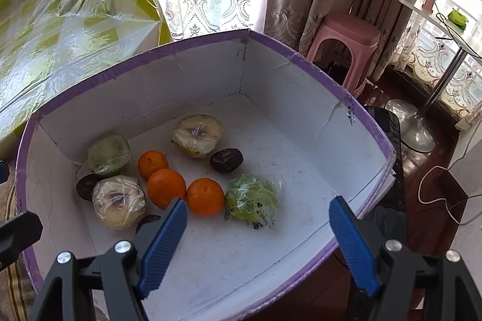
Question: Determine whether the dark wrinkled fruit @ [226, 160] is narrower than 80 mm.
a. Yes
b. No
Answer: a

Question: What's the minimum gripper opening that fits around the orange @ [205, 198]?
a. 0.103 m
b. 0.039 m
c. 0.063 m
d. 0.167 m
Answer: b

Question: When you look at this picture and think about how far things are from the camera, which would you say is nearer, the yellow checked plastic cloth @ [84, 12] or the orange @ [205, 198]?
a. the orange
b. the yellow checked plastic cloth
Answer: a

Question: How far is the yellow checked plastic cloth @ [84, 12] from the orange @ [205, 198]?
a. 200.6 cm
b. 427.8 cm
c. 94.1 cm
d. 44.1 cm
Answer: d

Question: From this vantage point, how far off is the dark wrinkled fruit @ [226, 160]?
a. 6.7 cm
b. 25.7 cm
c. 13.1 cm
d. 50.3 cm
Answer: b

